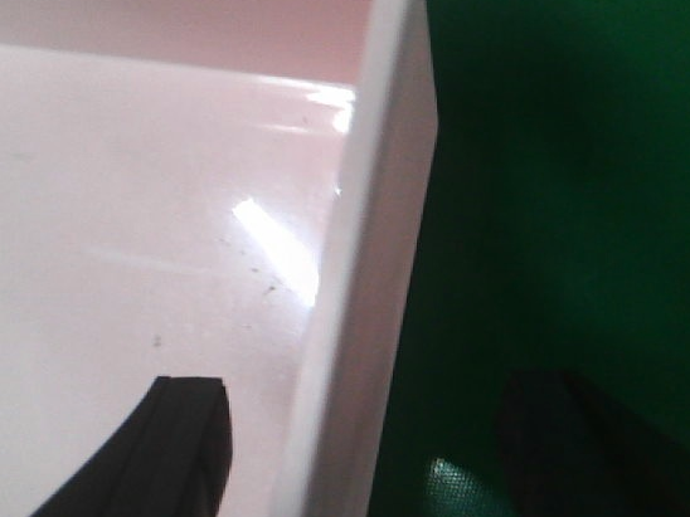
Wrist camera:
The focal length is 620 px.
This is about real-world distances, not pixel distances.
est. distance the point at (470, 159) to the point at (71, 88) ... 13.9 cm
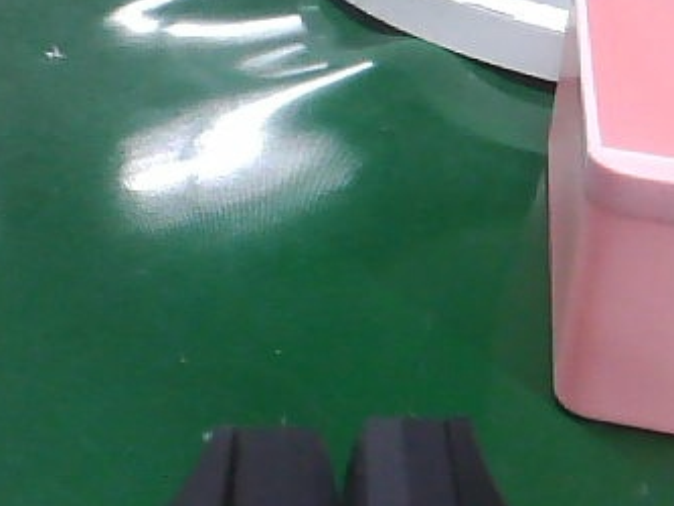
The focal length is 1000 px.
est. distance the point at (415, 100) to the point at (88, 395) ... 30.1 cm
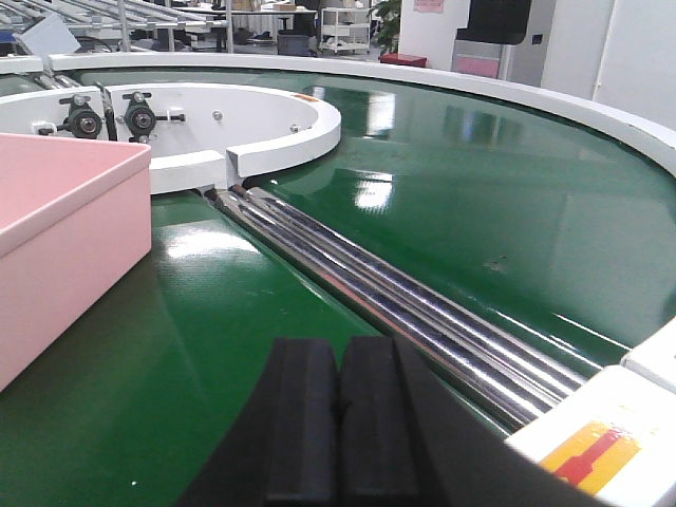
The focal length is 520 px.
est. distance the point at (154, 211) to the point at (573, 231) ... 47.1 cm
